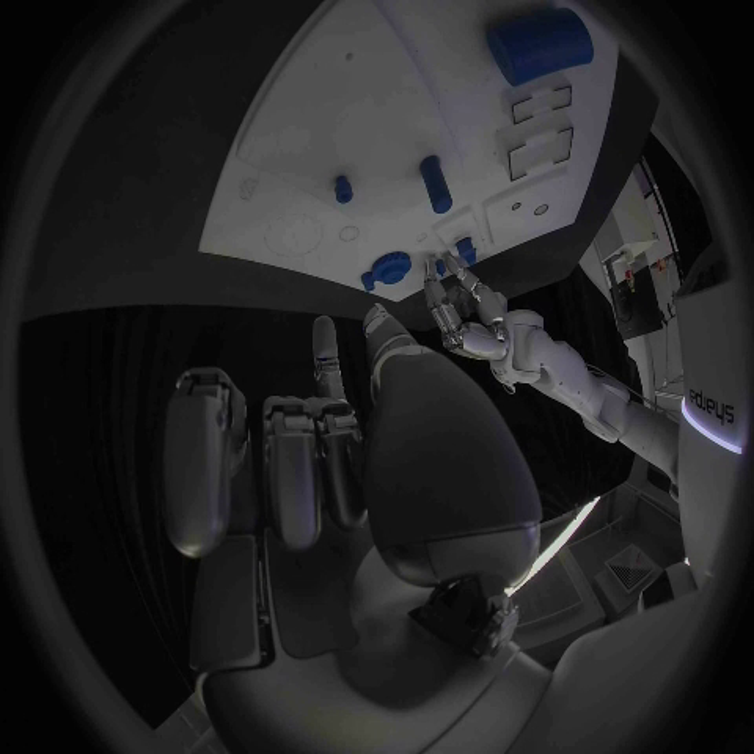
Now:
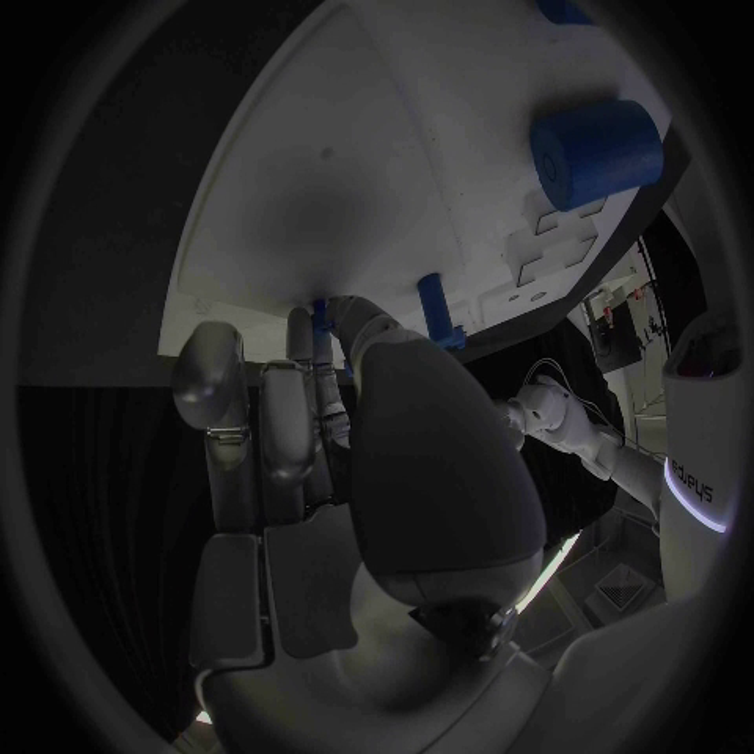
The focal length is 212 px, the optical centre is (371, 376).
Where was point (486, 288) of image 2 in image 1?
[487, 192]
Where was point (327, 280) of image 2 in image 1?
[349, 157]
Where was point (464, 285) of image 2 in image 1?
[465, 185]
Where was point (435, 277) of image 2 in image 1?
[435, 159]
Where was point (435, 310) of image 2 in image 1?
[436, 182]
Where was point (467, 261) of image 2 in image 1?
[463, 156]
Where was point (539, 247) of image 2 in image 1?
[521, 136]
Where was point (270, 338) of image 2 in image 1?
[299, 234]
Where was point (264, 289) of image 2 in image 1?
[302, 163]
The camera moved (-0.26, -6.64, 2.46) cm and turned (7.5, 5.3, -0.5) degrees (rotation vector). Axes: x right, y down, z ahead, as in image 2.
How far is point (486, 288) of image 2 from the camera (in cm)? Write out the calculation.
In image 1: (487, 192)
Lens distortion: too large to triangulate
Depth by eye: about 18.7 cm
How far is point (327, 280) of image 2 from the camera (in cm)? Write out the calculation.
In image 1: (349, 157)
Lens distortion: too large to triangulate
Depth by eye: about 10.7 cm
